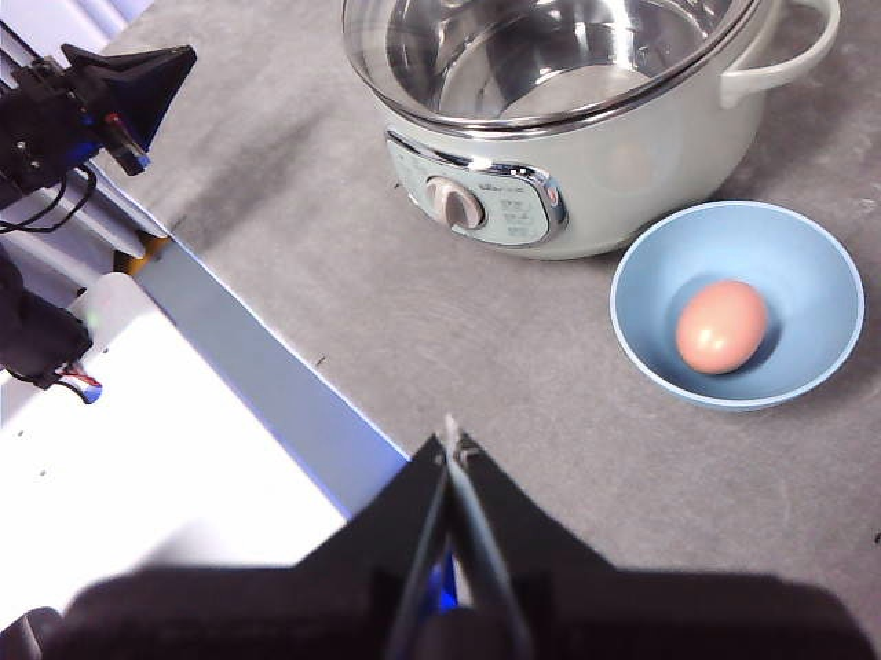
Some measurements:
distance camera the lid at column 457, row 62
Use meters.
It's 0.454 m away.
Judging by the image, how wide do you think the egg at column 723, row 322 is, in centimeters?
The egg at column 723, row 322: about 5.5 cm.
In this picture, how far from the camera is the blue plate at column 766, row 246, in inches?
I'd say 14.0 in.
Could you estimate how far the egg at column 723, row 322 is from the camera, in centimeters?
Roughly 33.7 cm from the viewpoint.
